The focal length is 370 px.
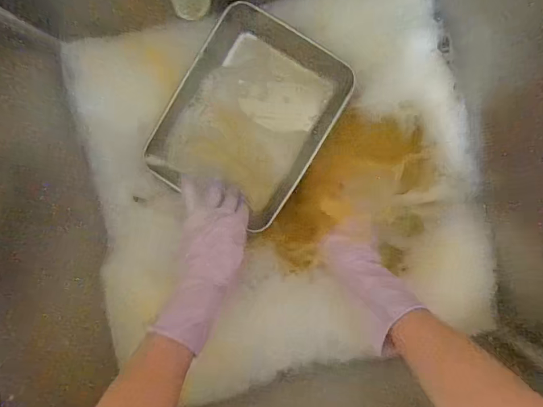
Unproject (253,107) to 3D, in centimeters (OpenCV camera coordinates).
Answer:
(-2.6, -13.9, 53.8)

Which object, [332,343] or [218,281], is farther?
[332,343]

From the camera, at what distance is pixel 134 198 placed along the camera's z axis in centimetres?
53.8

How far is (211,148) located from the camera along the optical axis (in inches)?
20.90

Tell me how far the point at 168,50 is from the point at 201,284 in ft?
1.071

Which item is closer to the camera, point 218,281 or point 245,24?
point 218,281

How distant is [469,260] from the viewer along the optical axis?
0.498m

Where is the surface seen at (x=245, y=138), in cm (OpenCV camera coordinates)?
(-3.8, -9.4, 54.0)

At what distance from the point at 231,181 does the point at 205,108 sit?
0.109 meters

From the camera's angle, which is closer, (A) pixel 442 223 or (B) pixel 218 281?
(B) pixel 218 281

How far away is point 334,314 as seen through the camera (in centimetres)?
50.9

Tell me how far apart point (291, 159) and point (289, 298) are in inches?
7.66

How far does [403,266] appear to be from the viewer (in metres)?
0.530

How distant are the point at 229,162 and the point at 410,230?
0.273m

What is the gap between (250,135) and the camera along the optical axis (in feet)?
1.772

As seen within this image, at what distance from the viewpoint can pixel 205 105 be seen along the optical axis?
526 mm

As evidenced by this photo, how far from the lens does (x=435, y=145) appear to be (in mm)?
507

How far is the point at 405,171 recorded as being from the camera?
0.518 m

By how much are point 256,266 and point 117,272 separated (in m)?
0.185

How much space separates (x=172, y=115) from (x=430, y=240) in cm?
39.5

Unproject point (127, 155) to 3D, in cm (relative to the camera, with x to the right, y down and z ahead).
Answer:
(-20.7, -6.9, 53.2)
